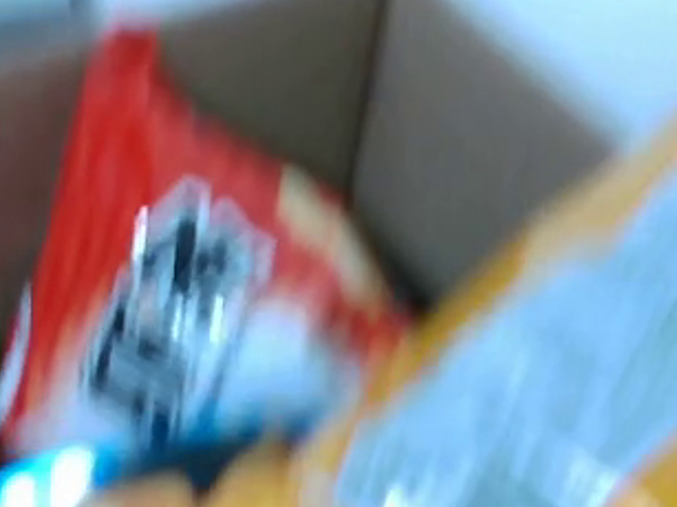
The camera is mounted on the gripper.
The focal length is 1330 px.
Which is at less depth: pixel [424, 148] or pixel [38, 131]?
pixel [38, 131]
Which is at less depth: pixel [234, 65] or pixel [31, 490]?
pixel [31, 490]
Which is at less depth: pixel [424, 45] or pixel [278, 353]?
pixel [278, 353]
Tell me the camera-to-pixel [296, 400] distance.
33.2 centimetres
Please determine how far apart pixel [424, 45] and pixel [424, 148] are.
3.6 centimetres
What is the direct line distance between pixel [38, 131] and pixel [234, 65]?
7.2 centimetres
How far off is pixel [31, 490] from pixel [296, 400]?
6.9 centimetres
